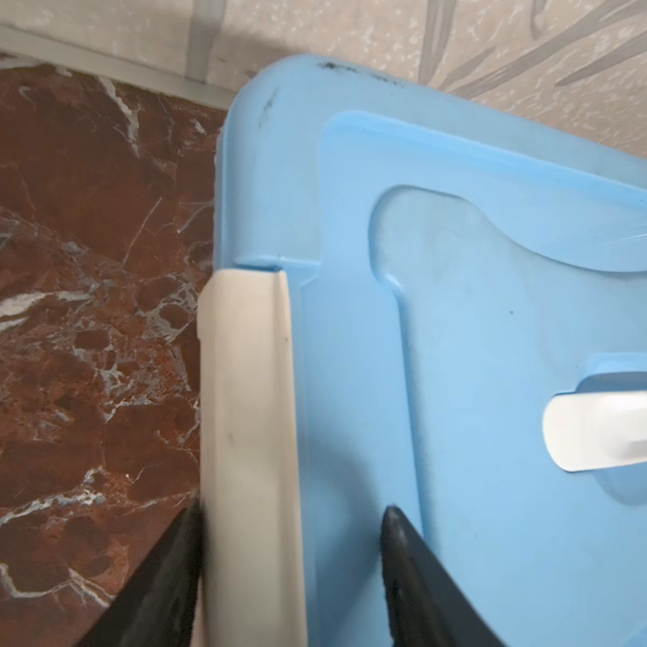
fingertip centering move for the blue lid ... 8 cm right / 4 cm up
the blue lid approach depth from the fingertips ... 7 cm
